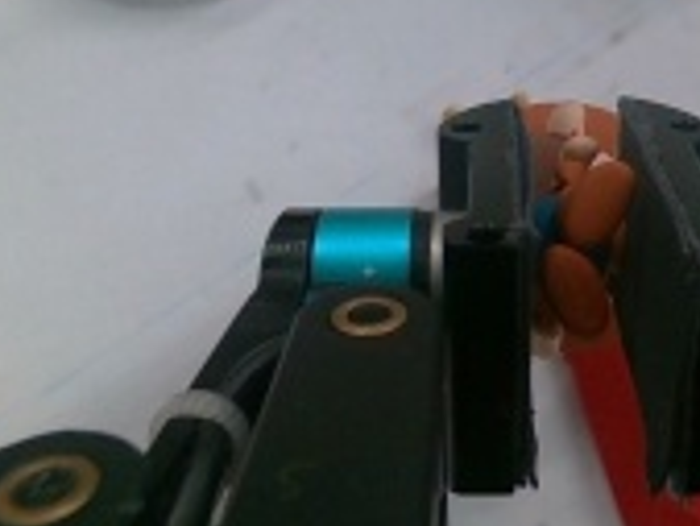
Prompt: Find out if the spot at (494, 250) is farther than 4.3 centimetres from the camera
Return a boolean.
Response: True

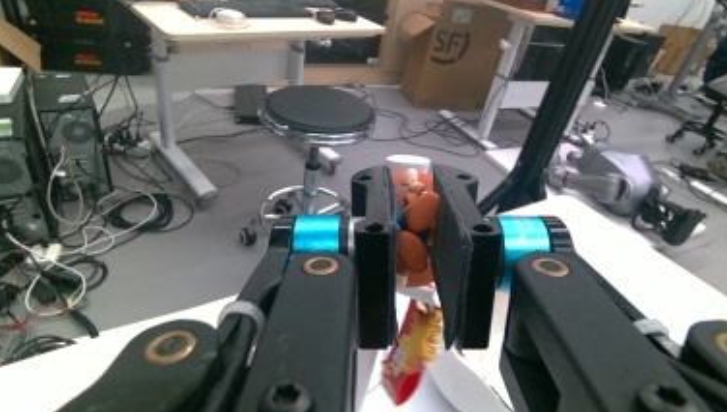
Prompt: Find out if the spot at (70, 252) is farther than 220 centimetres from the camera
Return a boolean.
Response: False

